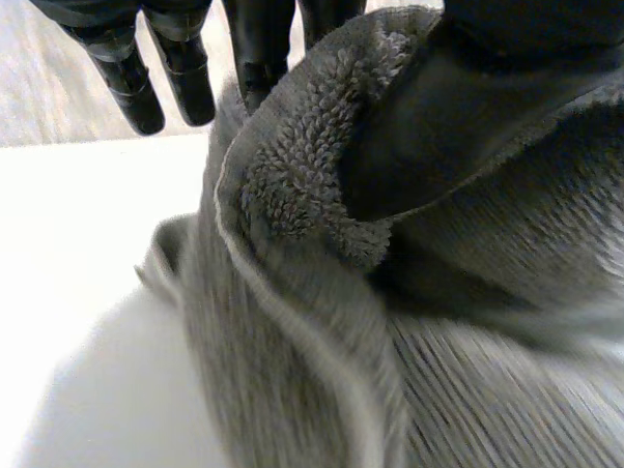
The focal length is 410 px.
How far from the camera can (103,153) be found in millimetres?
535

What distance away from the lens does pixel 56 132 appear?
571 mm

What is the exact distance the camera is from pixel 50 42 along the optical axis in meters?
0.537

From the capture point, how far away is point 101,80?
582 mm

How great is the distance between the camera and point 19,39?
1.704 ft

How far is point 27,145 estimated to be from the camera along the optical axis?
559 mm

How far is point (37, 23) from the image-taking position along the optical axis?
0.525 m

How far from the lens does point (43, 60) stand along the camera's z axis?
53.9cm
